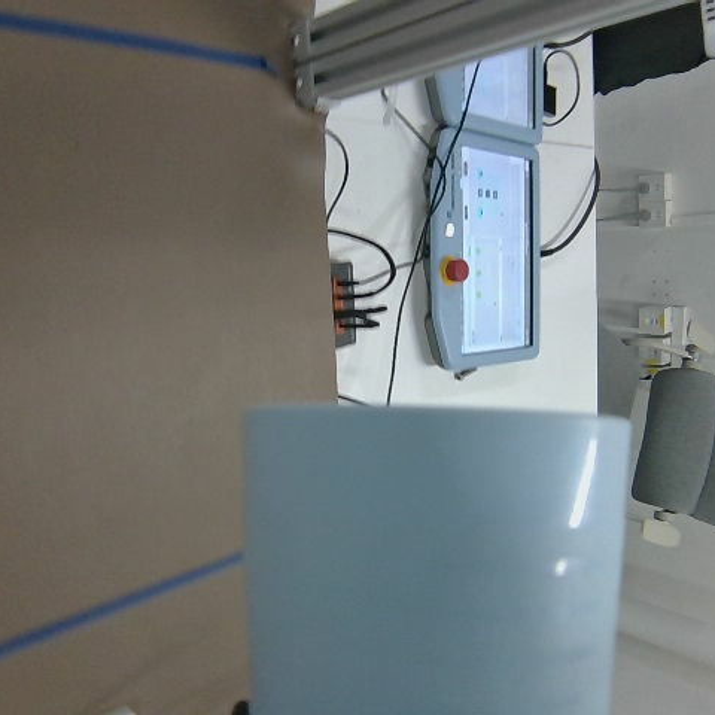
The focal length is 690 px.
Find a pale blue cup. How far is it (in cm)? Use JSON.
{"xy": [434, 550], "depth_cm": 11.4}
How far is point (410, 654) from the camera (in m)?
0.117
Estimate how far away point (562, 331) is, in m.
1.092
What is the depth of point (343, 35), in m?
0.517
